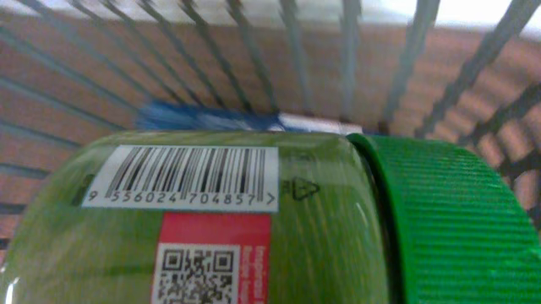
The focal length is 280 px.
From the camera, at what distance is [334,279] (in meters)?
0.055

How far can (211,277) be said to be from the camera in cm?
5.5

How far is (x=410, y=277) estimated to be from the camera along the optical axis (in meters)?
0.057

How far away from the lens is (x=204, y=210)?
62 mm

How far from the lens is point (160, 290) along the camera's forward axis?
0.177 ft

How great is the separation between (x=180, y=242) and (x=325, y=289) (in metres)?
0.031

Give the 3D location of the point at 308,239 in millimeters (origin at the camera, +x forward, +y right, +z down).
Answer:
(59, 9, 19)

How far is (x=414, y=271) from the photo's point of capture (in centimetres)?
5.8

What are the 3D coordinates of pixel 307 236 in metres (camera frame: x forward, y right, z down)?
(0.059, 0.008, 0.018)

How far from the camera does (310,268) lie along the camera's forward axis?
5.6 centimetres

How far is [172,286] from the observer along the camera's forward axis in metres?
0.054

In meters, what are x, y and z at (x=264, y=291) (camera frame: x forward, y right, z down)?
(0.054, -0.001, 0.028)

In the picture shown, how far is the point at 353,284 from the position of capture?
0.181ft
